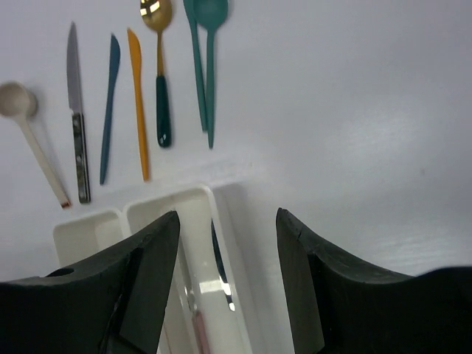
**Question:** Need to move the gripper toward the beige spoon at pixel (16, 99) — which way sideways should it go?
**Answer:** Left.

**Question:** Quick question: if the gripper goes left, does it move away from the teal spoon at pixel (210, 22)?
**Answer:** No.

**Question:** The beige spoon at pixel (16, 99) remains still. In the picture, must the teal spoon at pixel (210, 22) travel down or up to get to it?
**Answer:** Down.

